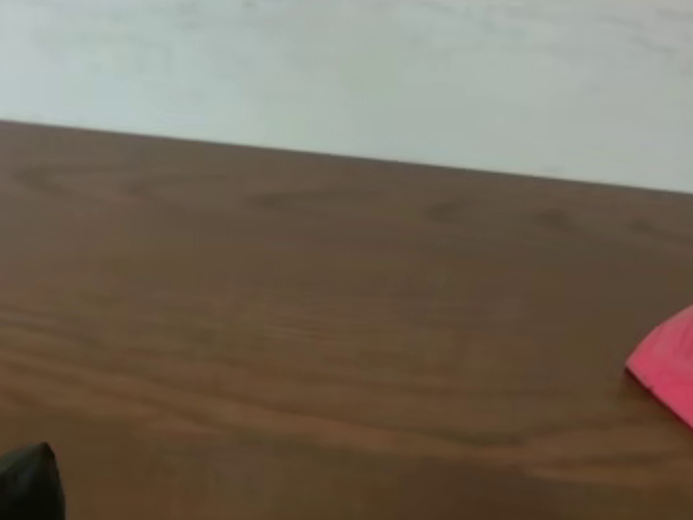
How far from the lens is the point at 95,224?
50.0 centimetres

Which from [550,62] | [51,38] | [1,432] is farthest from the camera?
[51,38]

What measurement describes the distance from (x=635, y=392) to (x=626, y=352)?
3.5 cm

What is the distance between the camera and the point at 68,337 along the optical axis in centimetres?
39.1

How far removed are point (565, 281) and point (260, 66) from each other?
0.32 m

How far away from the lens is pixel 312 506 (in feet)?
0.98

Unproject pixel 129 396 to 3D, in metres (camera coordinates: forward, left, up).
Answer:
(0.354, 0.109, -0.069)

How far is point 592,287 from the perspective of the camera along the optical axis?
454 millimetres

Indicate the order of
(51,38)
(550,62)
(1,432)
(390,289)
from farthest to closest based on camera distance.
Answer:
(51,38) > (550,62) > (390,289) > (1,432)

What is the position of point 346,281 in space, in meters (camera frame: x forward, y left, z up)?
(0.451, -0.001, -0.014)

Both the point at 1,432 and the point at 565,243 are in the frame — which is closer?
the point at 1,432

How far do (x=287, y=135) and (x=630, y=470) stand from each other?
41.5 cm

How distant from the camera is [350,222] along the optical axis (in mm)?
519

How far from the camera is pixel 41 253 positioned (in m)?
0.47

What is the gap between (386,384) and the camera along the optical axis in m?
0.37

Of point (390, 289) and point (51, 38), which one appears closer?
point (390, 289)

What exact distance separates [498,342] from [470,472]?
0.339 ft

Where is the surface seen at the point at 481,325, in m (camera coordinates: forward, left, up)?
(0.415, -0.083, -0.040)

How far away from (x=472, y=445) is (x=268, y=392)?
0.11 meters

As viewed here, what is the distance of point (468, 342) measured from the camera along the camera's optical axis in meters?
0.40

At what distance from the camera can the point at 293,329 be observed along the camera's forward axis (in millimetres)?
405

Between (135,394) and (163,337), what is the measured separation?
0.05m

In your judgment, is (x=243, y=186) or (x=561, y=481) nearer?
(x=561, y=481)
